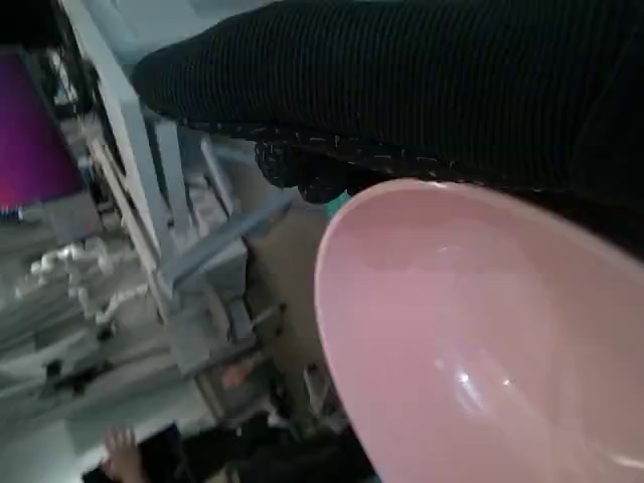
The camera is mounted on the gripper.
lens-to-point at (327, 421) distance - 9.1ft
lens-to-point at (34, 171) distance - 5.3ft
lens-to-point at (156, 408) distance - 12.0ft
